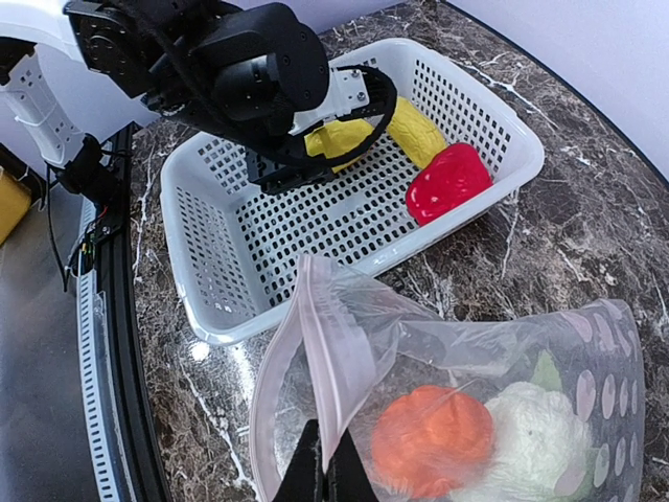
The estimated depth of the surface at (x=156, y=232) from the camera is 19.4 inches.
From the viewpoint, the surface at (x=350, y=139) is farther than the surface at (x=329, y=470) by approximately 13.2 inches.
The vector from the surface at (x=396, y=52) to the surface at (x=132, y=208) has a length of 18.5 inches.
